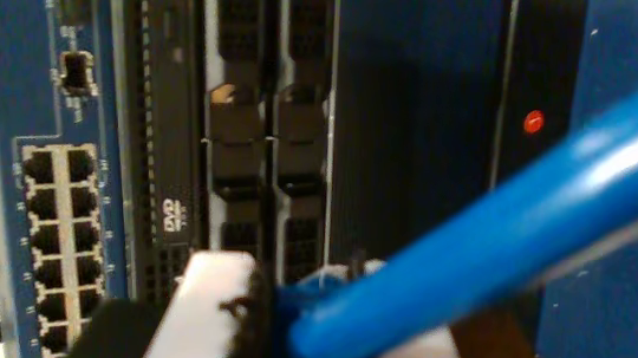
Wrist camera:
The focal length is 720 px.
The overall length of the port seen at (x=78, y=60) works out to 16 mm.
The physical width of the port seen at (x=78, y=60) comes out to 11 mm.
